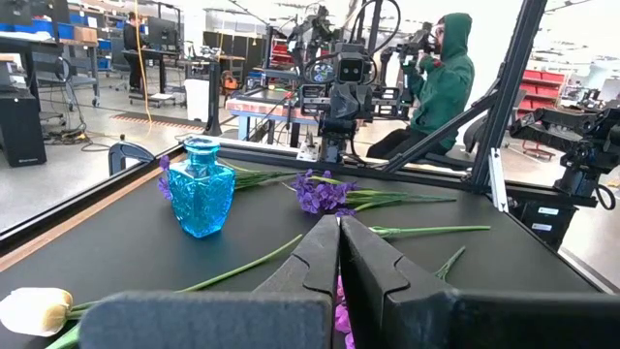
From the camera's perspective, should a hand pushing the blue vase sideways away from the gripper start on its right or left side? Answer: right
If the blue vase switched sides relative to the gripper, would it end up on the camera's left? Answer: no
